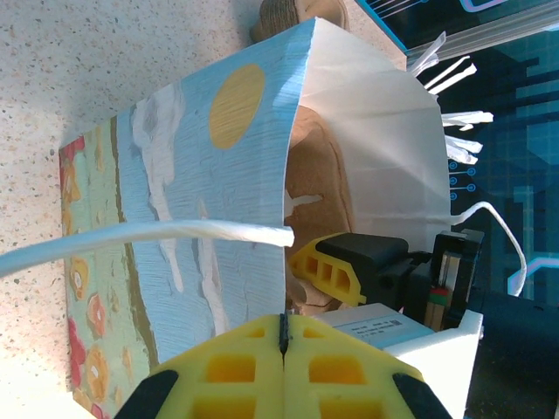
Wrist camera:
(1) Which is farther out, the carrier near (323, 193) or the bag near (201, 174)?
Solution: The carrier.
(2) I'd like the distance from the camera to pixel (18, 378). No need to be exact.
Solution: Approx. 260 mm.
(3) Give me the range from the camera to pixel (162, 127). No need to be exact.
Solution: Approx. 153 mm.
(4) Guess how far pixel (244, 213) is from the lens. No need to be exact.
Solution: Approx. 111 mm.
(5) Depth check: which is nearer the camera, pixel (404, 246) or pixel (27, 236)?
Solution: Pixel (404, 246).
